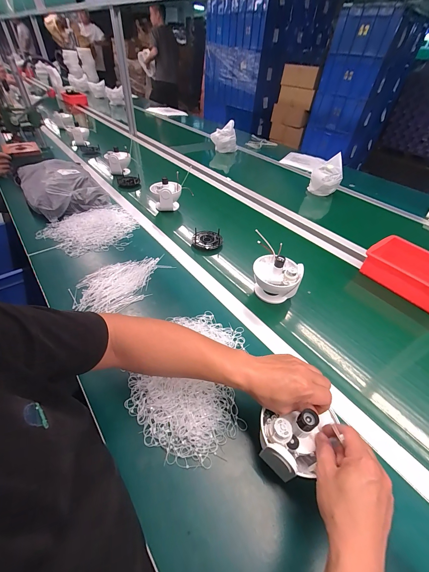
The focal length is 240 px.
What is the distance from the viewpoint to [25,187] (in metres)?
0.880

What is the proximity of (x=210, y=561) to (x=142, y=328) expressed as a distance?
30.6 cm

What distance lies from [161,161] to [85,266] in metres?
0.913

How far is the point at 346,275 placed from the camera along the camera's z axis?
788 millimetres

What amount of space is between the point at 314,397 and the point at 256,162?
1543mm

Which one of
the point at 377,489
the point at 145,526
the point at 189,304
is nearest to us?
the point at 377,489

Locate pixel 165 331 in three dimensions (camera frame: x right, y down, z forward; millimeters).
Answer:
(-76, 69, 371)

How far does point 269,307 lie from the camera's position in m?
0.676

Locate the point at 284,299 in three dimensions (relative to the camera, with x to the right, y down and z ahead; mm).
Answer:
(183, 35, 631)

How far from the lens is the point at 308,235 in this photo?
2.973 feet

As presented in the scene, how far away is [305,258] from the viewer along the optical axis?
2.864ft

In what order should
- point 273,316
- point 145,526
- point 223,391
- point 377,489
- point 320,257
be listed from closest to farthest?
point 377,489 < point 145,526 < point 223,391 < point 273,316 < point 320,257

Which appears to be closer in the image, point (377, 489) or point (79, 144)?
point (377, 489)

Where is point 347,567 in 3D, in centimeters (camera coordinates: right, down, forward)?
(12.2, 25.9, 22.3)

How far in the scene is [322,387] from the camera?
1.122 ft

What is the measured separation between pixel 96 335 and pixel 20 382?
4.04 inches

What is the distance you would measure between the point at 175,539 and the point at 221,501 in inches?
2.82

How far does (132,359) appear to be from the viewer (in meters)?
0.362

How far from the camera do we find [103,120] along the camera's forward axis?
6.508 feet

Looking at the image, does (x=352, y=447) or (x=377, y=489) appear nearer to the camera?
(x=377, y=489)

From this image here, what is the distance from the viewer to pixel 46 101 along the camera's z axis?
1589 millimetres

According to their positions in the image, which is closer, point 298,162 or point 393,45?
point 298,162

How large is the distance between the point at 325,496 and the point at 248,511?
0.448ft
